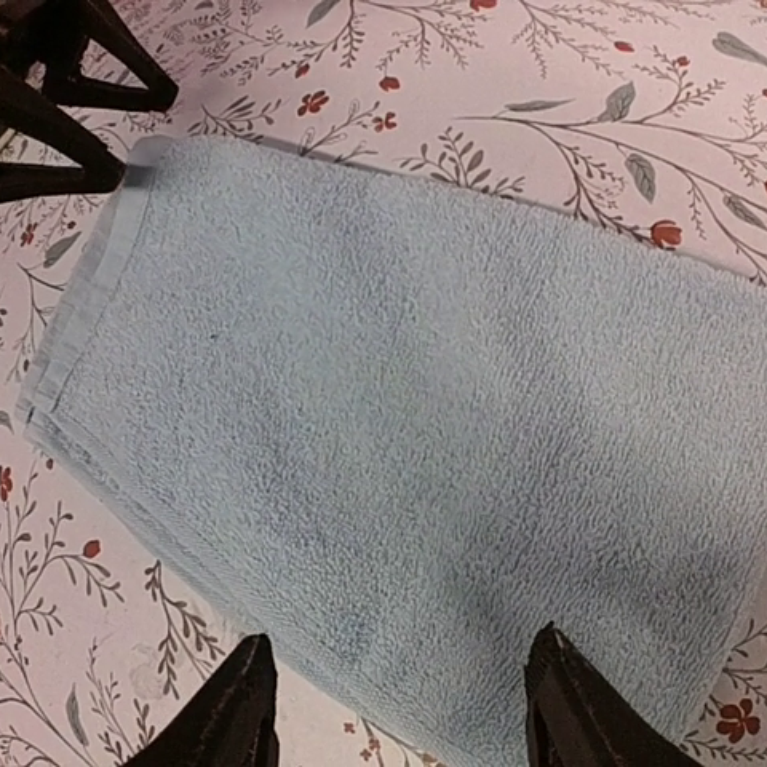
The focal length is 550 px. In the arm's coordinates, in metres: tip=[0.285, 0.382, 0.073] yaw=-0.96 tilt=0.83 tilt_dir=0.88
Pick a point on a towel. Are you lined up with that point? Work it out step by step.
Towel: at (421, 422)
Spot straight below the gripper: (455, 629)
Gap right in the picture ≈ -0.006 m
Gap up in the picture ≈ 0.061 m
Picture right, in the arm's axes = (cos(yaw), sin(yaw)) = (cos(-0.96), sin(-0.96)) = (0.574, -0.819)
Picture up, in the arm's axes = (-sin(yaw), cos(yaw)) = (0.819, 0.574)
Move = gap right × picture right + gap up × picture up = -0.006 × (0.574, -0.819) + 0.061 × (0.819, 0.574) = (0.047, 0.040) m
Target = tip + move = (0.285, 0.382) + (0.047, 0.040) = (0.332, 0.422) m
Length of the move = √(0.047² + 0.040²) = 0.062 m
Lined up (within 0.02 m)? 0.062 ≥ 0.02, so no
